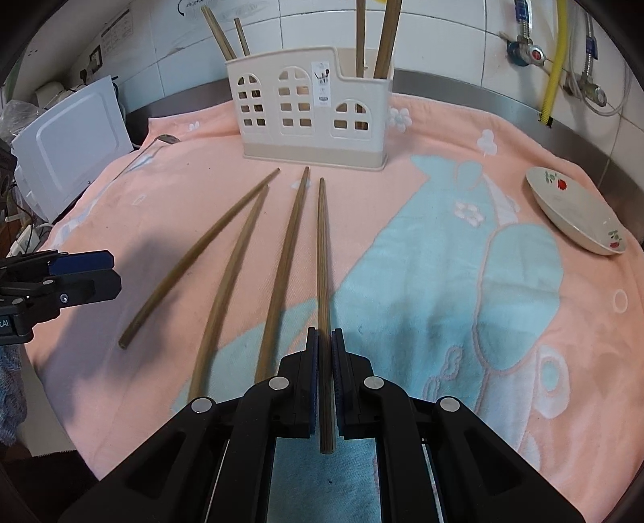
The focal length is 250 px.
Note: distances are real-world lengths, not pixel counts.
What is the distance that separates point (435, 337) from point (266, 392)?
10.1 cm

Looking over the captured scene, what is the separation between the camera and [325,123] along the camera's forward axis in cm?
23.0

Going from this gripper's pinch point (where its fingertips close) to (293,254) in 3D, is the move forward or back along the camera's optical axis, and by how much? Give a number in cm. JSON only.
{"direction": "forward", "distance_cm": 4.9}

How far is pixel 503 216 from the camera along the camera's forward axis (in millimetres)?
205

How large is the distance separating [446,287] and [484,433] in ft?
0.376

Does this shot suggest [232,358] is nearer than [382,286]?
Yes

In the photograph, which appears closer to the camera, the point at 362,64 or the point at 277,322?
the point at 277,322

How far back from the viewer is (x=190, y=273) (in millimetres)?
172

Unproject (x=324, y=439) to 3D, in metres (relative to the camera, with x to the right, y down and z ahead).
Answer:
(0.001, 0.075, 0.094)

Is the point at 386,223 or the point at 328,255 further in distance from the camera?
the point at 386,223

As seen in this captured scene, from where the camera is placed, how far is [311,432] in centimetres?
6.7

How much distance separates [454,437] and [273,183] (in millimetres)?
258

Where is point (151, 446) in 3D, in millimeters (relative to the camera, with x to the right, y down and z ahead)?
(-48, 49, 45)

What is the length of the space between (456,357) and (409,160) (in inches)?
9.97

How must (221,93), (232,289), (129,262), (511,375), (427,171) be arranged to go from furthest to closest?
(221,93) → (427,171) → (129,262) → (232,289) → (511,375)

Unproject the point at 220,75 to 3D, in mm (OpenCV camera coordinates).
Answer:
(-200, -395, 343)

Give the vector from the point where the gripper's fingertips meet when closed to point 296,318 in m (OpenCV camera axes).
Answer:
(-0.016, -0.010, 0.016)

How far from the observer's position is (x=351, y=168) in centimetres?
26.1

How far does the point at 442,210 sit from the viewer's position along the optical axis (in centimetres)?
21.0

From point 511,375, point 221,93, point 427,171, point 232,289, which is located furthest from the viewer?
point 221,93

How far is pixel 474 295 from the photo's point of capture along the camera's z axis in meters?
0.145

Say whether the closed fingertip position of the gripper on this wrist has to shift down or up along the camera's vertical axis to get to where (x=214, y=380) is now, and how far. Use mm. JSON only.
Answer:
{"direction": "down", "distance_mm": 23}

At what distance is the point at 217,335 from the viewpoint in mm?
138

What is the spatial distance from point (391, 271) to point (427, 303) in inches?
1.34

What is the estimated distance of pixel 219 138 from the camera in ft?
1.231

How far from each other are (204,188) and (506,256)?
319 millimetres

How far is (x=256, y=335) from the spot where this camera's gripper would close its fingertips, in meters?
0.040
